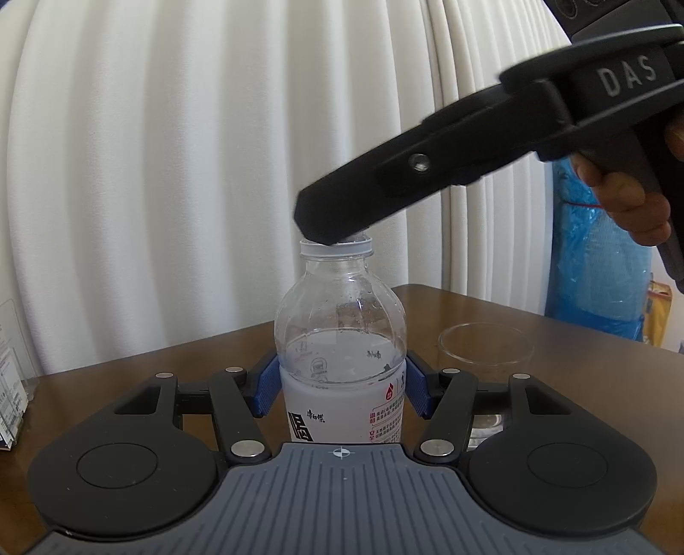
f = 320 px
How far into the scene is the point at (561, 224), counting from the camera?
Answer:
114.7cm
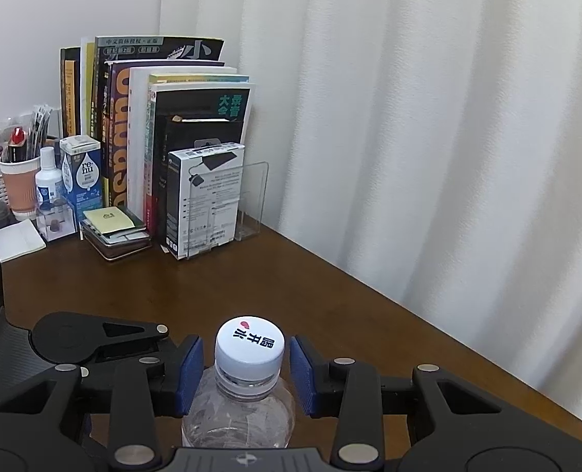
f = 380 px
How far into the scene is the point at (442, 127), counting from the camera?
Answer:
44.8cm
